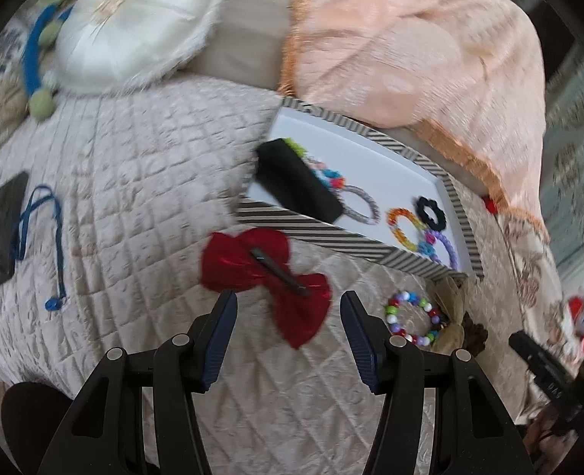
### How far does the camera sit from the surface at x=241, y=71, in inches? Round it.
16 in

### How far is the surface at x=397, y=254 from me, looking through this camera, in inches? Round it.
9 in

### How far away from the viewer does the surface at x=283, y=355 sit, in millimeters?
161 mm

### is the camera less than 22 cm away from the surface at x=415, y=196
No

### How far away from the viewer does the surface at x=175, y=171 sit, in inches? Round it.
9 in

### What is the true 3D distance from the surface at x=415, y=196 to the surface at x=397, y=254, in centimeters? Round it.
18 cm

